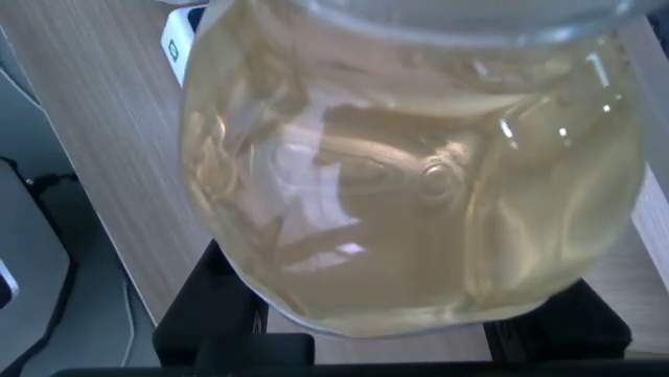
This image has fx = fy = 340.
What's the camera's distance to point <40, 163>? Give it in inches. ~32.3 inches
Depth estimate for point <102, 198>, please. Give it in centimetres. ~28.7 centimetres
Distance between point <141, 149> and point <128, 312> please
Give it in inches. ~28.3 inches
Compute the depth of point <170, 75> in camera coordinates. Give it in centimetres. ~34.6 centimetres
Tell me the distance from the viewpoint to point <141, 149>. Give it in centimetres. ~31.4 centimetres
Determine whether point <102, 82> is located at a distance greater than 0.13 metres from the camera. yes
